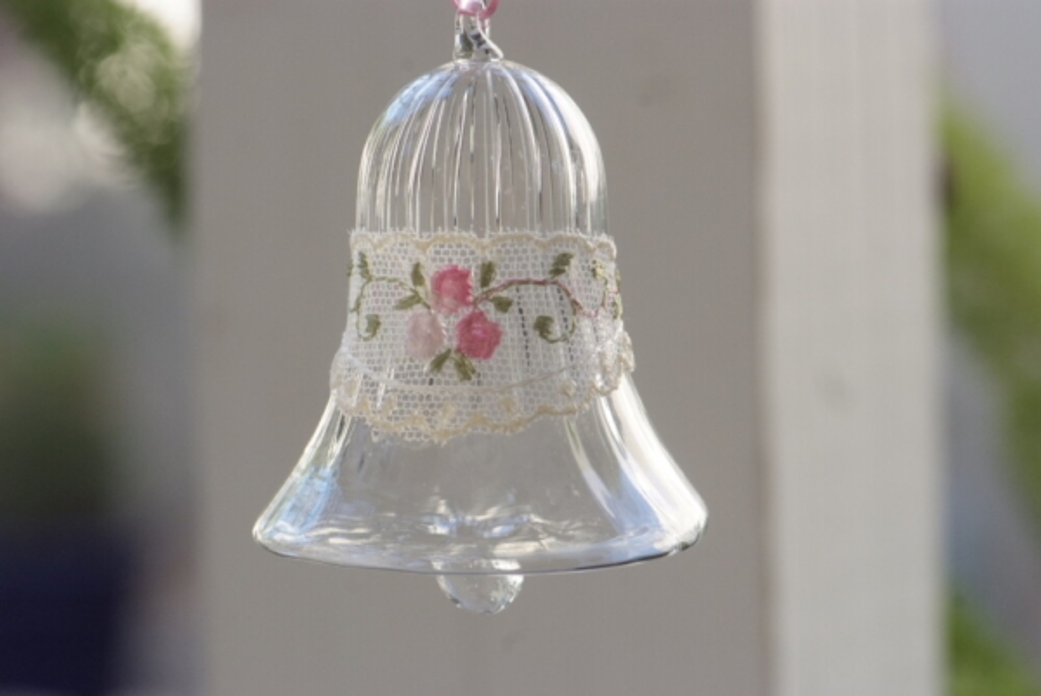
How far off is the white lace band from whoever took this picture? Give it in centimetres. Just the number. 28.7
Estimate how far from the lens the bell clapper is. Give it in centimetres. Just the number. 28.2
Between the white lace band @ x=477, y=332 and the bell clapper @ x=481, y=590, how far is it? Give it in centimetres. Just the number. 3.7
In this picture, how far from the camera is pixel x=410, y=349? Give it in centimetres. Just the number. 29.0
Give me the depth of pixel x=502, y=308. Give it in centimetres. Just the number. 28.9
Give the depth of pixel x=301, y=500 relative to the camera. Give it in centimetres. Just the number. 28.6
